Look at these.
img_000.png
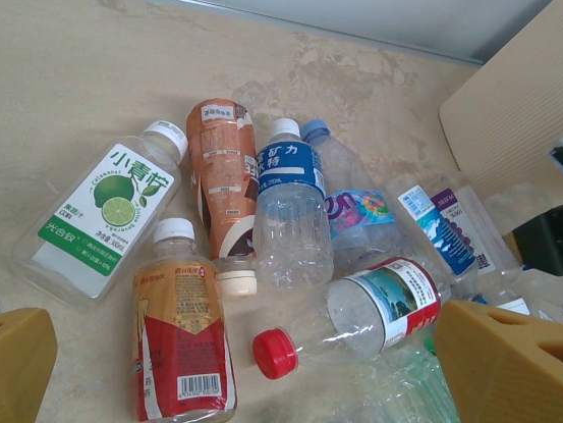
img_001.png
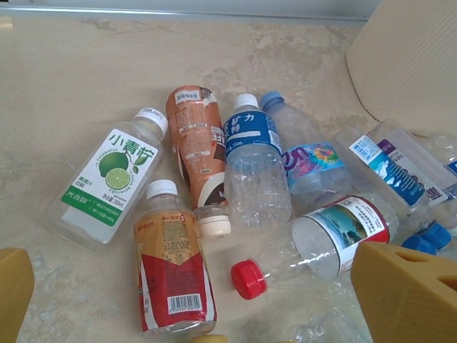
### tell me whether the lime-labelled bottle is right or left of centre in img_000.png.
left

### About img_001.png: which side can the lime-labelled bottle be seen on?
left

